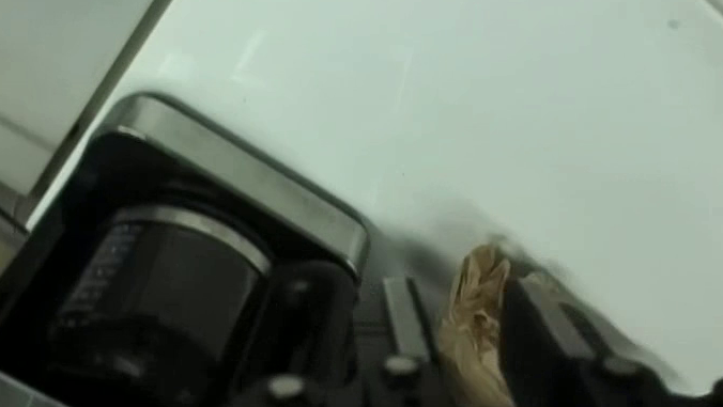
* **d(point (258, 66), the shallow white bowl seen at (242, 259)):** No shallow white bowl visible.
* **viewer distance to point (466, 209):** 52.5 cm.
* **paper bag (x, y):** (477, 324)
